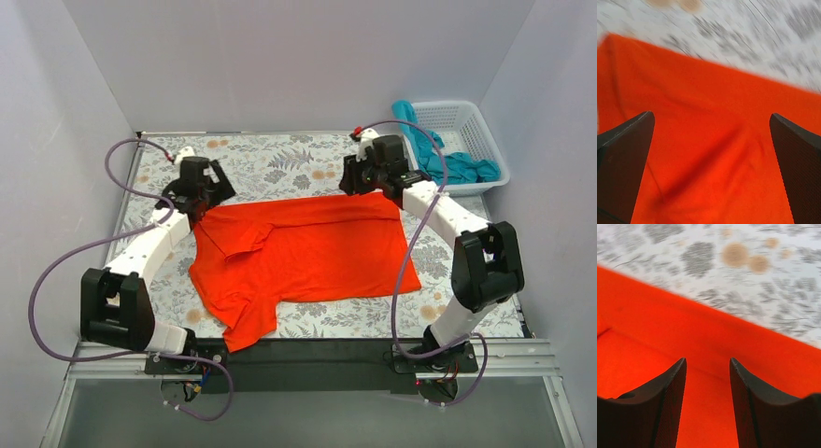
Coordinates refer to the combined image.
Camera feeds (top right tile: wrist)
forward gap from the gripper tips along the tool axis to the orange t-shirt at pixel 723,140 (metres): 0.055
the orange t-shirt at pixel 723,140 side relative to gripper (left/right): right
